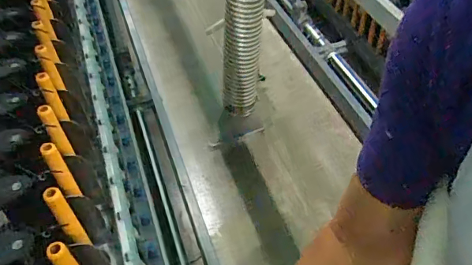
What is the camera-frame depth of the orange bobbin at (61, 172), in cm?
53.6
